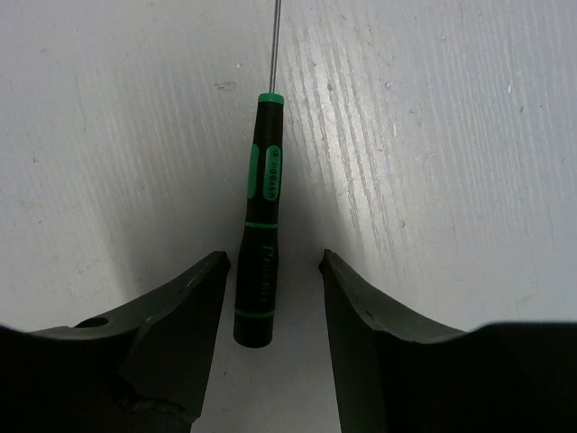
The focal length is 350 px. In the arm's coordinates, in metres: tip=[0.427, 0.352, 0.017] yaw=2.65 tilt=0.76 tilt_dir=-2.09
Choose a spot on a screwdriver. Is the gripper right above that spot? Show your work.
Screwdriver: pixel (259, 244)
Spot straight below the gripper: (273, 261)
Offset right in the picture ≈ -0.006 m
Offset up in the picture ≈ 0.009 m
Picture right, in the arm's axes = (cos(yaw), sin(yaw)) = (cos(2.65), sin(2.65)) = (-0.882, 0.472)
Picture up, in the arm's axes = (-sin(yaw), cos(yaw)) = (-0.472, -0.882)
Move = offset right × picture right + offset up × picture up = -0.006 × (-0.882, 0.472) + 0.009 × (-0.472, -0.882) = (0.001, -0.011) m
New position = tip + move = (0.427, 0.352) + (0.001, -0.011) = (0.428, 0.341) m
Length of the move = √(0.001² + (-0.011)²) = 0.011 m
Lined up (within 0.02 m)? 0.011 < 0.02, so yes
